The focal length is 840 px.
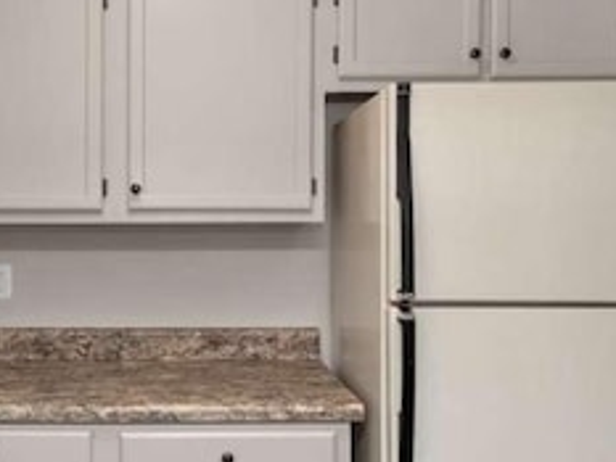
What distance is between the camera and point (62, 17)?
7.54 ft

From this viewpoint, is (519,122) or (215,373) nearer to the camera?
(519,122)

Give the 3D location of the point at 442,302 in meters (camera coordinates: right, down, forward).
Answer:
(0.29, 0.16, 2.00)

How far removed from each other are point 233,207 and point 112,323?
60cm

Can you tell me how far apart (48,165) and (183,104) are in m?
0.43

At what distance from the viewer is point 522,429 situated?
6.68ft

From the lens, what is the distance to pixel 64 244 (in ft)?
8.54

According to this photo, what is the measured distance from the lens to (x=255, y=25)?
7.87 feet

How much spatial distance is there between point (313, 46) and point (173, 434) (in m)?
1.15

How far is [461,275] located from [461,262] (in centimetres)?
3

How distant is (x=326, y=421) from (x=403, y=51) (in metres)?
1.07

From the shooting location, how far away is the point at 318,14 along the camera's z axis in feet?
8.00

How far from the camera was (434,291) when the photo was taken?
2.00m

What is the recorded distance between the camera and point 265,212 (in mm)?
2422

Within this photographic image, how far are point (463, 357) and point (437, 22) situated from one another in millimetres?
1011

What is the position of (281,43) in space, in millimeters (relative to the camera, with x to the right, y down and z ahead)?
(-85, -538, 2413)

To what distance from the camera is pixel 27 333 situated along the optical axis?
8.42ft

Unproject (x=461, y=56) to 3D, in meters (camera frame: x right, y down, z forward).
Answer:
(0.42, -0.50, 2.52)

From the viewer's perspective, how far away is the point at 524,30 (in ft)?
8.36
